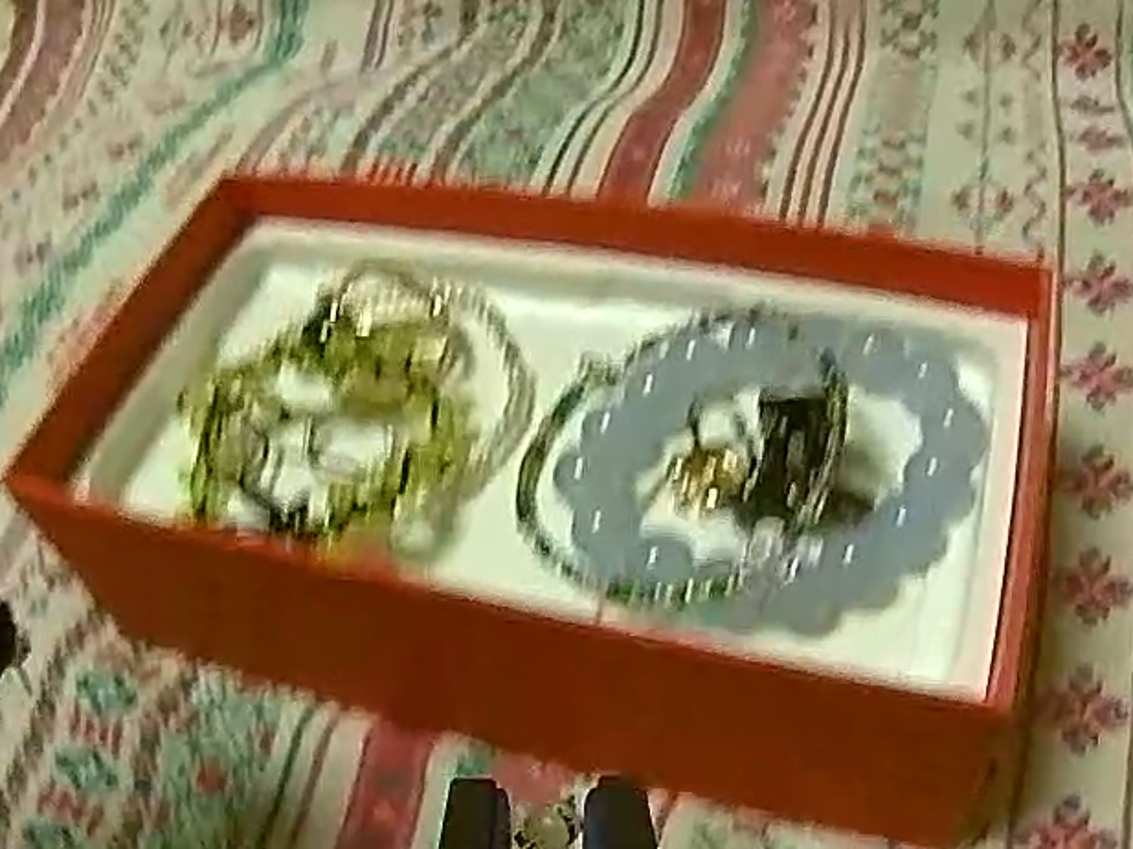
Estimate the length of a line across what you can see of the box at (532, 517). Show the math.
Physical size ≈ 10.7 cm
Edges: (492, 743), (590, 201)
Size in the image = sqrt((590 - 492)^2 + (743 - 201)^2) = 551 px
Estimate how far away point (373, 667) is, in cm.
19.8
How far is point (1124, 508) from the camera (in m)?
0.219
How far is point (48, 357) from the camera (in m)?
0.297
